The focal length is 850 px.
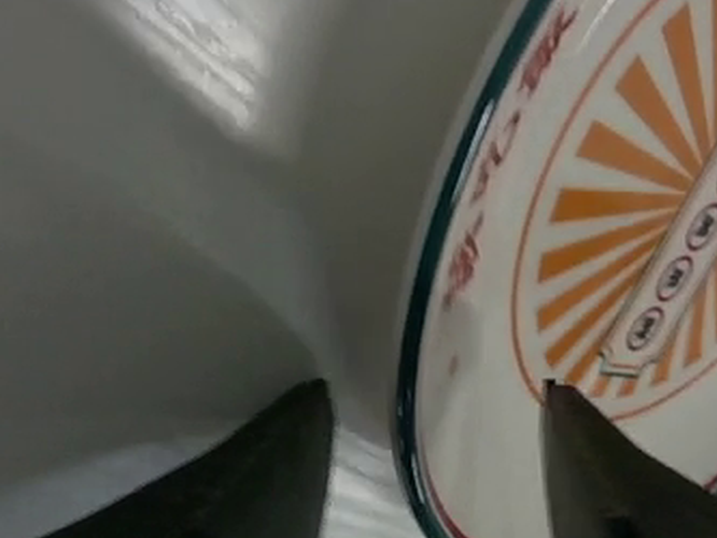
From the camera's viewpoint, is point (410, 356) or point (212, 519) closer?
point (212, 519)

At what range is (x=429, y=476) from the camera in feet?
0.498

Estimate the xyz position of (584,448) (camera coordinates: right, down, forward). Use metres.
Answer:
(0.029, 0.023, 0.105)

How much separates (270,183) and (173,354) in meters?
0.029

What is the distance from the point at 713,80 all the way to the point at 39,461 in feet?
0.458

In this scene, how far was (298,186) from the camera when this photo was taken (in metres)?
0.125

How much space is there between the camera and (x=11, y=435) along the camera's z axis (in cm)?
12.0

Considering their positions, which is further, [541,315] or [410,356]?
[541,315]

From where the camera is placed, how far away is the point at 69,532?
0.087 meters

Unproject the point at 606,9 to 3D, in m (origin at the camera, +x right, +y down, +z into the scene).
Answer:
(0.042, -0.044, 0.139)

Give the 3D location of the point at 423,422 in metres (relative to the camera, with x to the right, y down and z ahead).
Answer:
(0.011, 0.026, 0.144)

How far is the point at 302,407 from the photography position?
13.2 cm

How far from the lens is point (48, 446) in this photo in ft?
0.407

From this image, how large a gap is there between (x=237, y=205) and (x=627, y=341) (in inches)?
4.47

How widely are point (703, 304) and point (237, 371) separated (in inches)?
5.12

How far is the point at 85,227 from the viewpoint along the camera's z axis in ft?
0.363

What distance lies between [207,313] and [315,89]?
36mm

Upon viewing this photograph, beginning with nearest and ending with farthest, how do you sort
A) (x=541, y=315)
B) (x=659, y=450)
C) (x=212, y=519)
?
(x=212, y=519) → (x=541, y=315) → (x=659, y=450)

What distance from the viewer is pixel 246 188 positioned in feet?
0.396

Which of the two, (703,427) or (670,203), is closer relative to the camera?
(670,203)

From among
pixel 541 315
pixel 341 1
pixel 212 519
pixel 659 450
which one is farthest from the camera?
pixel 659 450

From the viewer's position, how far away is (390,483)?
176 millimetres

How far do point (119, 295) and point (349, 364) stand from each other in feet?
0.152
